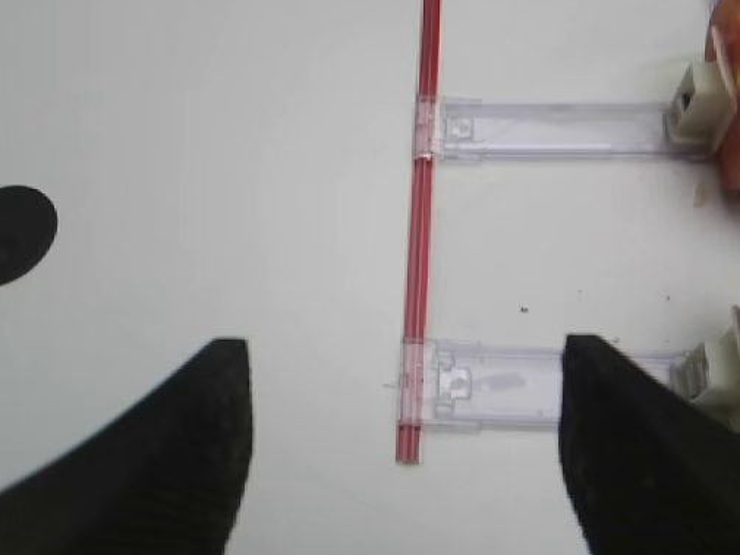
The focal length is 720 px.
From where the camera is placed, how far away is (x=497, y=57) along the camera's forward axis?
1.318 ft

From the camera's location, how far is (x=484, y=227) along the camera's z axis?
360 mm

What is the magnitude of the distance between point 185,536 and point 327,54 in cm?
36.2

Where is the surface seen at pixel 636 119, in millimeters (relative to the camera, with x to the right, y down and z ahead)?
(143, -84, 374)

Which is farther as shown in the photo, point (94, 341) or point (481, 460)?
point (94, 341)

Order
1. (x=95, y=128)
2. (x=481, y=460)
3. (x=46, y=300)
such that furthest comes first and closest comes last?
(x=95, y=128) > (x=46, y=300) > (x=481, y=460)

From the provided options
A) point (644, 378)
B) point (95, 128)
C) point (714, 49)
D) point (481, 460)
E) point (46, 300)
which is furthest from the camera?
point (95, 128)

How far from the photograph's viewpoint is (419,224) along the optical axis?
1.197ft

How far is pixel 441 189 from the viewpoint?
372mm

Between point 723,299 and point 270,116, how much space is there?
0.253m

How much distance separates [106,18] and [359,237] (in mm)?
228

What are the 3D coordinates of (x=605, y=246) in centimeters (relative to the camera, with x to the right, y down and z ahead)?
(11.6, -1.5, 34.8)

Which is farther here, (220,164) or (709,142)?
(220,164)

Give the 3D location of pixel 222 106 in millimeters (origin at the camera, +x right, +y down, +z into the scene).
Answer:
(-85, -98, 410)

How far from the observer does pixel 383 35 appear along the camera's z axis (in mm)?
418

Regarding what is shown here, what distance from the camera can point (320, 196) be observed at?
1.241 ft

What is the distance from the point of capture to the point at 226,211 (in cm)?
38.1

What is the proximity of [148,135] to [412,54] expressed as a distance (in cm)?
15.7

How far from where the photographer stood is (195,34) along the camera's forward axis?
434 mm

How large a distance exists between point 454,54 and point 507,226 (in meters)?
0.115

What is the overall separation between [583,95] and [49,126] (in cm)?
30.3

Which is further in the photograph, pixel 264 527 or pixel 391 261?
pixel 391 261

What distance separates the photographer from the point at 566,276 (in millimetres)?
345
